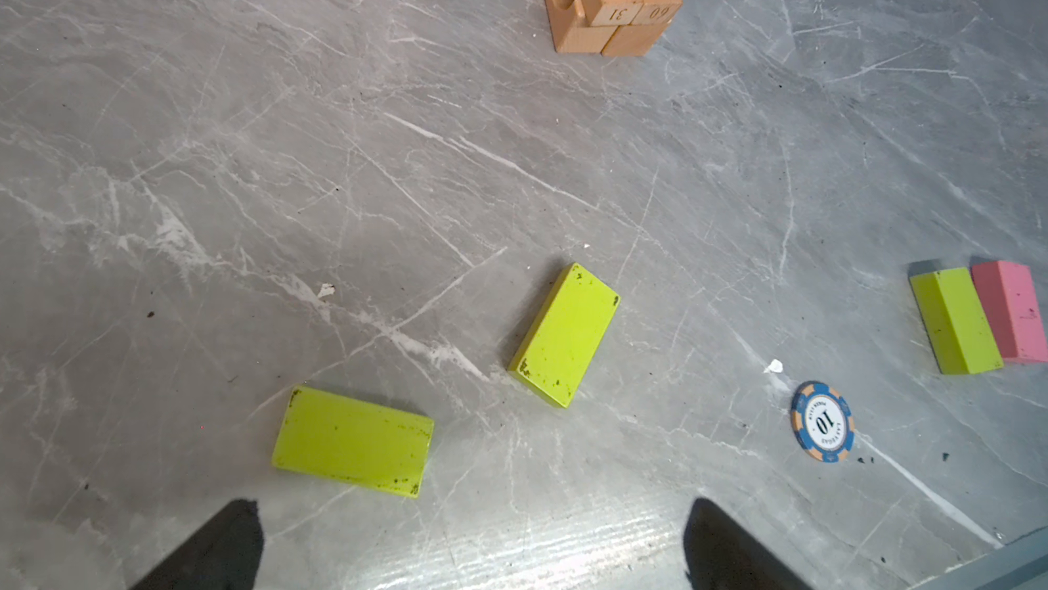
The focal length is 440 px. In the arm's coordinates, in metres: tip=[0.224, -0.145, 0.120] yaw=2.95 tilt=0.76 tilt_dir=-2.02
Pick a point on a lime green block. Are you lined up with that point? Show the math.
Lime green block: pixel (350, 440)
Going straight down, the gripper lands at: (415, 465)
Error right in the image ≈ -0.026 m
Error up in the image ≈ 0.010 m
Image right, in the arm's axes = (cos(yaw), sin(yaw)) = (cos(2.95), sin(2.95)) = (-0.982, 0.190)
Image up, in the arm's axes = (-sin(yaw), cos(yaw)) = (-0.190, -0.982)
Move = error right * image right + error up * image up = -0.026 * (-0.982, 0.190) + 0.010 * (-0.190, -0.982) = (0.024, -0.015) m
Target = tip + move = (0.224, -0.145) + (0.024, -0.015) = (0.248, -0.160) m
Distance to move = sqrt(0.024^2 + (-0.015)^2) = 0.028 m
Lined up (within 0.02 m)? 0.028 >= 0.02, so no
